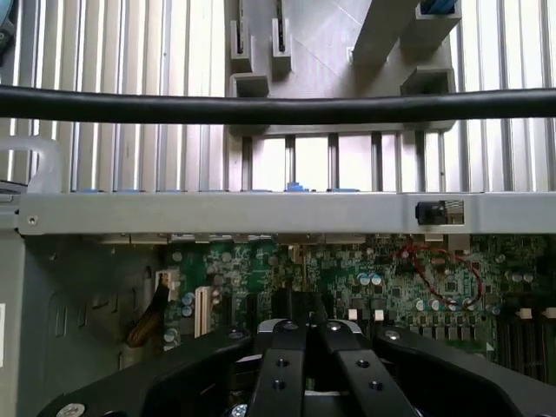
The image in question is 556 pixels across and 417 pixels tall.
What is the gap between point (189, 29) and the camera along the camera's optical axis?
32.3 centimetres

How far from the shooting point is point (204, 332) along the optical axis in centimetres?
27.4

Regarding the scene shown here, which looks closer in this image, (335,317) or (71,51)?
(335,317)

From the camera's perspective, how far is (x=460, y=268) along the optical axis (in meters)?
0.282

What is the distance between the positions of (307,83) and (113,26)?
196 mm

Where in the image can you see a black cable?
(261, 109)

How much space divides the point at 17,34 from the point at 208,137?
8.46 inches

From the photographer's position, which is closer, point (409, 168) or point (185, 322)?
point (185, 322)

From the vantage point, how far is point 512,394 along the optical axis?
0.074 meters

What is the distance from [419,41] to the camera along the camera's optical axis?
0.985ft

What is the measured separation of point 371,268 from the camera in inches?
11.18

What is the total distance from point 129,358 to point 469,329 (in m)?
0.265

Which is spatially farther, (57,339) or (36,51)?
(36,51)

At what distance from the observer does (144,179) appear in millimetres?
310

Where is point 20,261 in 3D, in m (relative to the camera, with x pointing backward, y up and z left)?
(-0.142, -0.020, 0.108)

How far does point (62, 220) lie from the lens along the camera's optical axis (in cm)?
13.8

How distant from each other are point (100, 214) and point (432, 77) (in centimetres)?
26.8

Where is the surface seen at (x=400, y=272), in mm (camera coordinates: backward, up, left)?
(-282, -50, -102)
